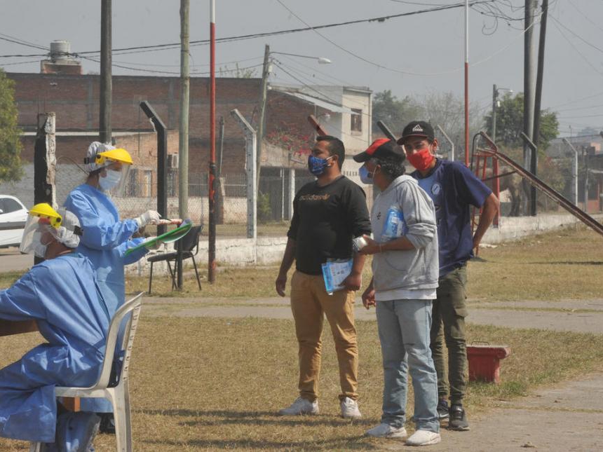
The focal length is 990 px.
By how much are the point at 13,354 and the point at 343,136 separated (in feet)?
163

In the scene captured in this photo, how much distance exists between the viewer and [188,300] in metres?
15.0

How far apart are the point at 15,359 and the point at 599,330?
660 cm

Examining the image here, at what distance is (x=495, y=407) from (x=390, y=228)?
1.99 metres

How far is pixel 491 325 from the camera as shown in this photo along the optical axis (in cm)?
1198

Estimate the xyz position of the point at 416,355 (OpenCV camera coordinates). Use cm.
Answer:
(71, 81, 617)

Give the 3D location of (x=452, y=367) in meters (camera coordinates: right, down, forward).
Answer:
(1.04, 0.97, 6.81)

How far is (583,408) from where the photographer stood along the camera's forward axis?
7.35 metres

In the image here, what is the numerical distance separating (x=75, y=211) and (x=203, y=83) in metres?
48.1

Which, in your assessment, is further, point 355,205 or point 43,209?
point 355,205

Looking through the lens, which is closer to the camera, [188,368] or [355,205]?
[355,205]

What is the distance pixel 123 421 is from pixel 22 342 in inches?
227

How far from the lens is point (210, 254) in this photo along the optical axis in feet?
55.7

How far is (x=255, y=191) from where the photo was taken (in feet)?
65.8

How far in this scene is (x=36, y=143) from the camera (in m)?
14.1

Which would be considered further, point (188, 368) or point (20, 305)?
point (188, 368)

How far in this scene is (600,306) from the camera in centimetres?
1420

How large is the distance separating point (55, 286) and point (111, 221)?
34.6 inches

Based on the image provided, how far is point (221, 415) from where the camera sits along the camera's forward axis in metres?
7.12

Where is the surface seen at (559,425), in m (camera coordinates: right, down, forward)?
(1.75, 1.36, 6.76)

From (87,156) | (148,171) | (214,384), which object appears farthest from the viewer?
(148,171)

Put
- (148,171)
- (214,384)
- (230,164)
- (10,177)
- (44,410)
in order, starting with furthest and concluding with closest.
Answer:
1. (230,164)
2. (10,177)
3. (148,171)
4. (214,384)
5. (44,410)

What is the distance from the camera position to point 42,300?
17.0 ft
